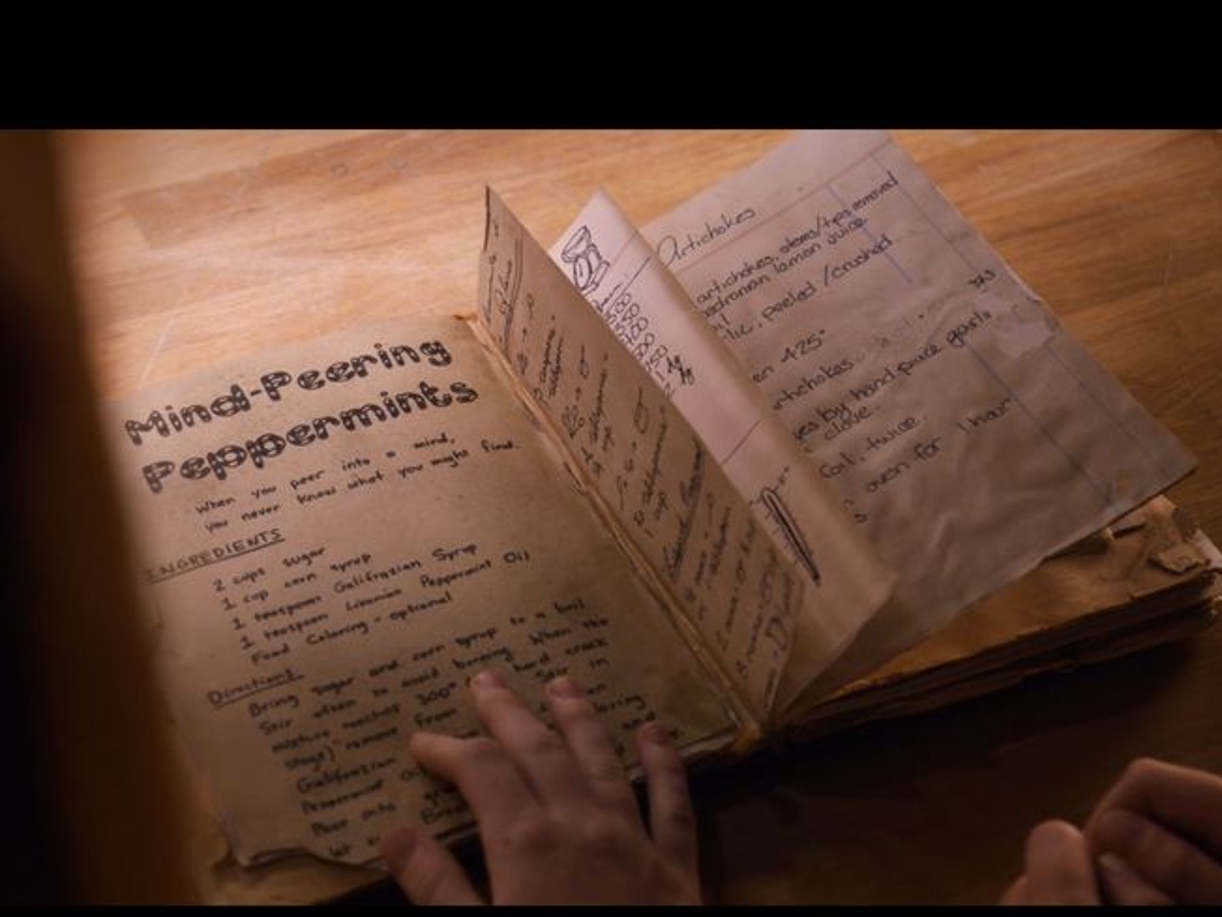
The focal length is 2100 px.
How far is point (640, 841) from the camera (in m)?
0.618
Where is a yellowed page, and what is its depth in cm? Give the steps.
Pixel: (375, 578)
Opposite edges: (111, 432), (707, 747)
Apparent size = sqrt((707 - 111)^2 + (747 - 432)^2) = 674 px
True size ≈ 21.6 cm
Depth = focal length * true size / apparent size = 2100 * 21.6 / 674 = 67.3 cm
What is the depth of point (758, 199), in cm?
74.7
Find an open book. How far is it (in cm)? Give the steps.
Pixel: (643, 501)
Opposite edges: (149, 599), (1131, 404)
Apparent size = sqrt((1131 - 149)^2 + (599 - 404)^2) = 1001 px
True size ≈ 32.1 cm
Depth = focal length * true size / apparent size = 2100 * 32.1 / 1001 = 67.3 cm
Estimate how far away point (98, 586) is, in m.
0.671
